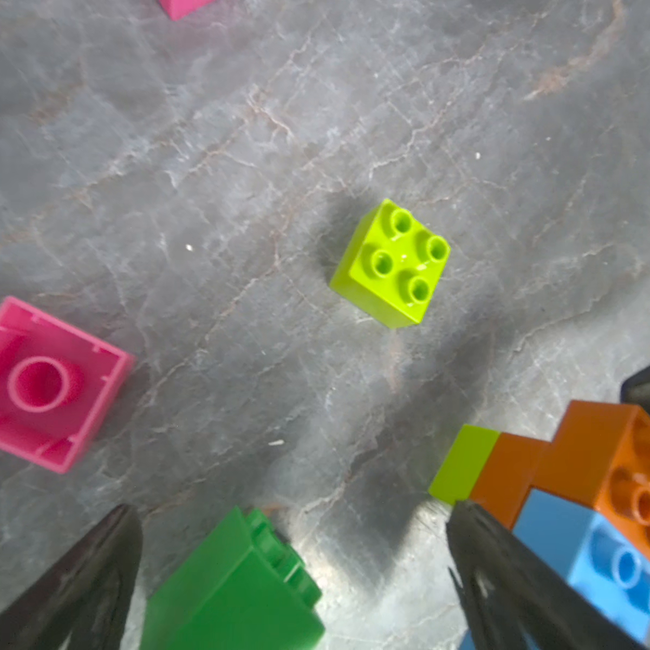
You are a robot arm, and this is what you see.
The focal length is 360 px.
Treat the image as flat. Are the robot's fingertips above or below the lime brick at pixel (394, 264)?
below
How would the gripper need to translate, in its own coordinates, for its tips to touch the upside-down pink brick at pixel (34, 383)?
7.0 cm to the left, 3.1 cm up, 1.9 cm forward
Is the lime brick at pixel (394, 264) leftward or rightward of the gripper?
right
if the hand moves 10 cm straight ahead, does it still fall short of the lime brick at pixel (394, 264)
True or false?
false
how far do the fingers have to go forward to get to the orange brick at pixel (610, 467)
1.0 cm
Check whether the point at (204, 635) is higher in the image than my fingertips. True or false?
false
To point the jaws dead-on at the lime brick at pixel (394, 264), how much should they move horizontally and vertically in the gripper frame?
3.4 cm to the right, 5.0 cm up
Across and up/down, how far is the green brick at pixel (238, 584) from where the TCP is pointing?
1.4 cm to the left, 1.0 cm down
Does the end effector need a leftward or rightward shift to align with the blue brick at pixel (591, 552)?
right
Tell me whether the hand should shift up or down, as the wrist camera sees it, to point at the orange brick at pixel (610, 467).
up
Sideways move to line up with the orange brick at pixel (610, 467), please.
8.6 cm to the right
